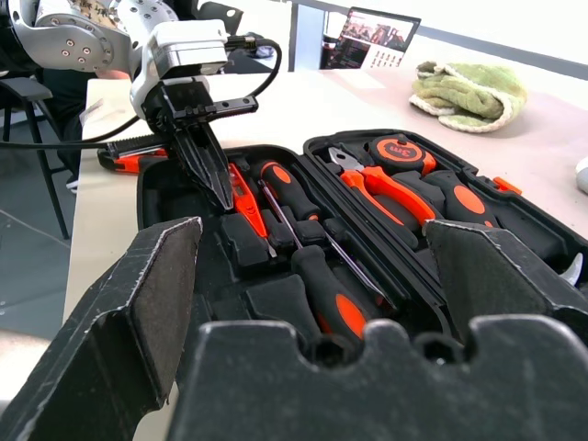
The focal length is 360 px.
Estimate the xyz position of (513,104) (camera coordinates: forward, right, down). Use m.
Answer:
(0.490, 0.308, -0.157)

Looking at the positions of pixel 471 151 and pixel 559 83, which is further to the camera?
pixel 559 83

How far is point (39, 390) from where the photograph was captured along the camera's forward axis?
0.162 ft

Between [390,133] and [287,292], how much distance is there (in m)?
0.26

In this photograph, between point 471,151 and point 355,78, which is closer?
point 471,151

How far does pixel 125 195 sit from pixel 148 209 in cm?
6.4

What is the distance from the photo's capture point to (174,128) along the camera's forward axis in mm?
277

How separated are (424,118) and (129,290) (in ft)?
1.83

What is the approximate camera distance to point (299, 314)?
0.20 metres

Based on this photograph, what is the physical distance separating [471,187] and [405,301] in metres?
0.16

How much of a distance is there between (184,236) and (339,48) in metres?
1.09

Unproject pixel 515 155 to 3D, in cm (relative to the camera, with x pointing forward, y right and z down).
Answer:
(45.8, 29.1, -8.1)

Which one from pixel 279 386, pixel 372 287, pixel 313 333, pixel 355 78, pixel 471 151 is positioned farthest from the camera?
pixel 355 78

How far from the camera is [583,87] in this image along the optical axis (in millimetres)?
691

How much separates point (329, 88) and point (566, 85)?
491mm

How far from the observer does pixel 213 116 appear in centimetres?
28.2

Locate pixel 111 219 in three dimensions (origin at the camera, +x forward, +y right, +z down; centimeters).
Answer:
(29.3, -14.4, 0.0)

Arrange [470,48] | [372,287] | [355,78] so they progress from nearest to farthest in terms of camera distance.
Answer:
[372,287]
[355,78]
[470,48]

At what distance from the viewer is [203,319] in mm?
191

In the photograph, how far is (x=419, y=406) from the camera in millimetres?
40

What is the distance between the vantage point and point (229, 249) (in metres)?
0.25

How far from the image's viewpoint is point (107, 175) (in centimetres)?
34.8

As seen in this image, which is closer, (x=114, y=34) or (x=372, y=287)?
(x=372, y=287)
